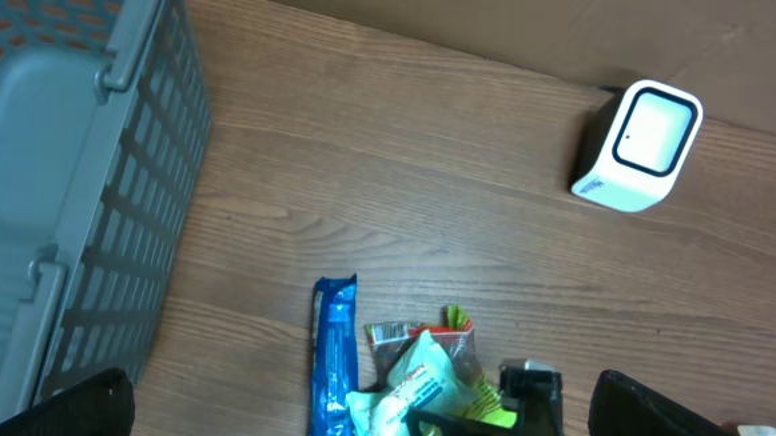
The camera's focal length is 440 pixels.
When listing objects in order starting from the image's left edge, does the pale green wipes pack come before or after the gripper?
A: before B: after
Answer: B
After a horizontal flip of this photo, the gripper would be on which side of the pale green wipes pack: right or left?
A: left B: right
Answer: B
